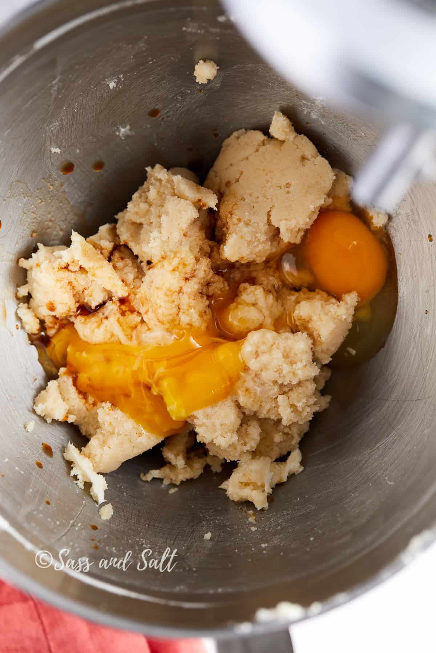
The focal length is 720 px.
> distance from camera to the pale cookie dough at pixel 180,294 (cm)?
32.7 cm.
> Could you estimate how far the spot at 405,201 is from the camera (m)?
0.324 m.
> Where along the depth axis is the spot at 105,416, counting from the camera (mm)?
324 mm.
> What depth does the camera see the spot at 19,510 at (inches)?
11.6 in.
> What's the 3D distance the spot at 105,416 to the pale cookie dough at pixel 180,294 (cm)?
6.5 cm.
